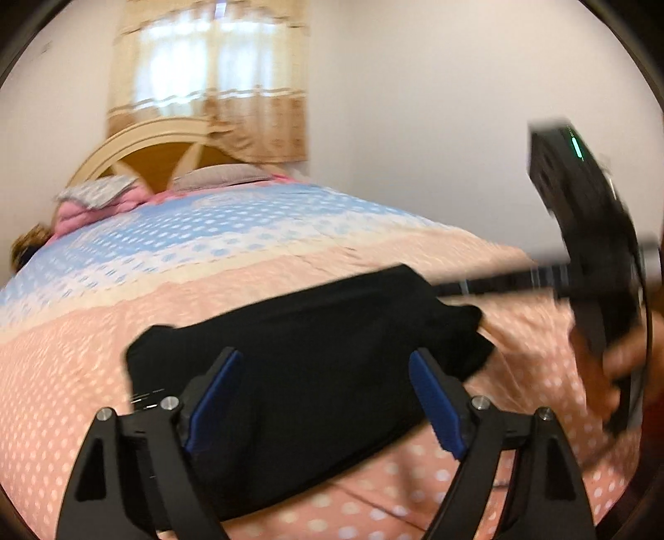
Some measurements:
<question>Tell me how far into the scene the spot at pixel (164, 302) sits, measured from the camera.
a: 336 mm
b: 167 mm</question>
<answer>a</answer>
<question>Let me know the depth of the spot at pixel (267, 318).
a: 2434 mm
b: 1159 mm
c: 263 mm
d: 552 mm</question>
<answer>c</answer>
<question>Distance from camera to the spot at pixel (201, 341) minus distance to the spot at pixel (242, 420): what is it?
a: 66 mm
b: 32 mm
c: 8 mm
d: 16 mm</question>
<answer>a</answer>
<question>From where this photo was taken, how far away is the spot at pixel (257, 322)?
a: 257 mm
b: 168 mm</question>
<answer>a</answer>
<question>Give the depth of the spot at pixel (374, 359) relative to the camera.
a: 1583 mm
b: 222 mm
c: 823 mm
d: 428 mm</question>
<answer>b</answer>
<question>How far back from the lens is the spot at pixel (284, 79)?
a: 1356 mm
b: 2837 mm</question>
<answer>a</answer>
